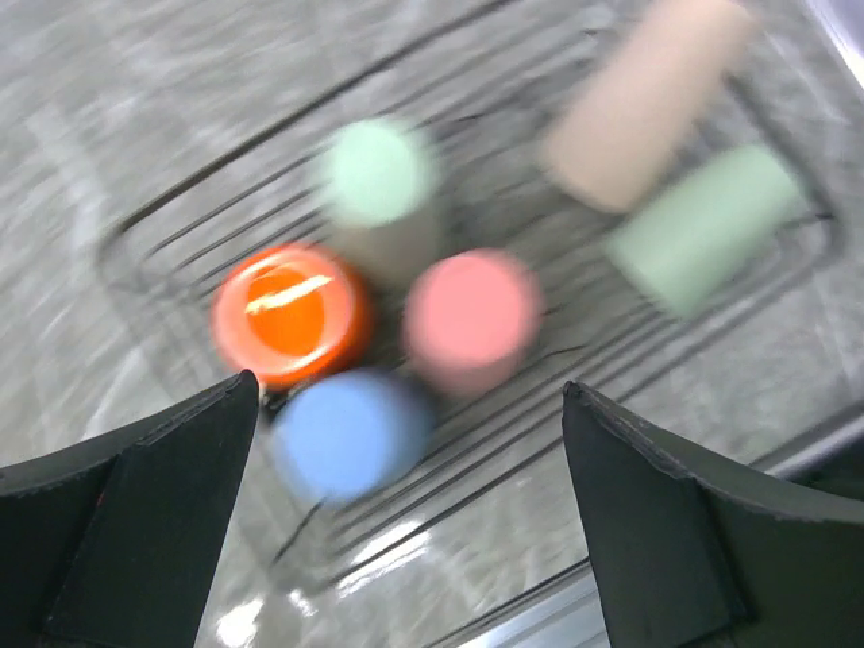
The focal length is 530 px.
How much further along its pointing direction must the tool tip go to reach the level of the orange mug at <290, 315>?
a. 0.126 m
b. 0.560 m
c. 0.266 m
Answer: a
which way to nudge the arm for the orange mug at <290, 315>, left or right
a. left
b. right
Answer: a
